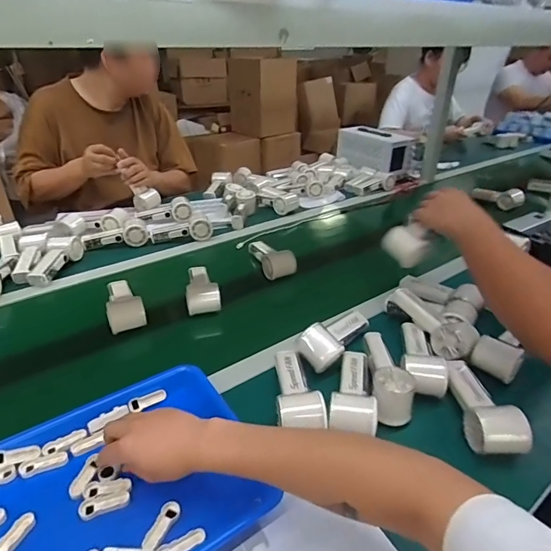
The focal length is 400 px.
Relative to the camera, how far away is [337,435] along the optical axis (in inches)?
14.80

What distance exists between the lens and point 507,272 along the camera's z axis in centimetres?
51.6

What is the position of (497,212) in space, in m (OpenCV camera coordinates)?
(0.691, -0.196, 1.243)

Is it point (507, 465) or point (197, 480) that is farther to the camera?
point (507, 465)

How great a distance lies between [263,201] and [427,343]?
2.394 ft

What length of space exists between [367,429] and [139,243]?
2.383 feet

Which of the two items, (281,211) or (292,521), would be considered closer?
(292,521)

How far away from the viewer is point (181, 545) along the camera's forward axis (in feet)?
1.333

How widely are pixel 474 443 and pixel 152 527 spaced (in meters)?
0.386

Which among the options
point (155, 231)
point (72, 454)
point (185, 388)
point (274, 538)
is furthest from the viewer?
point (155, 231)

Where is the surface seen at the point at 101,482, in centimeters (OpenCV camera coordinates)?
(-19.9, 23.6, 45.5)

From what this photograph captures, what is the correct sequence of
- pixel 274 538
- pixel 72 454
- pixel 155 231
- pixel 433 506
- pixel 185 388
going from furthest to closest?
pixel 155 231
pixel 185 388
pixel 72 454
pixel 274 538
pixel 433 506

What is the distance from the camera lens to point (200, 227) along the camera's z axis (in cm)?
100.8

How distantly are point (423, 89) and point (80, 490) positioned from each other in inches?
79.52

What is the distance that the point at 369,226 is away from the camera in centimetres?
155.3

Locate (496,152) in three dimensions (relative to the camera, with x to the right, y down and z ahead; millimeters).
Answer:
(1065, -592, 1925)

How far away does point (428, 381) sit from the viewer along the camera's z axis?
565mm

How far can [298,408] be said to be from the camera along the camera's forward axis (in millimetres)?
495

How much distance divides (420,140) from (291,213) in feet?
2.309

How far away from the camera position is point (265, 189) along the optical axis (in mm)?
1270

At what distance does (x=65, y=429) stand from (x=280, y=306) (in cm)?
48.6

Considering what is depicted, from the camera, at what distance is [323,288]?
884mm

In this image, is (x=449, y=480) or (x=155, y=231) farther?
(x=155, y=231)
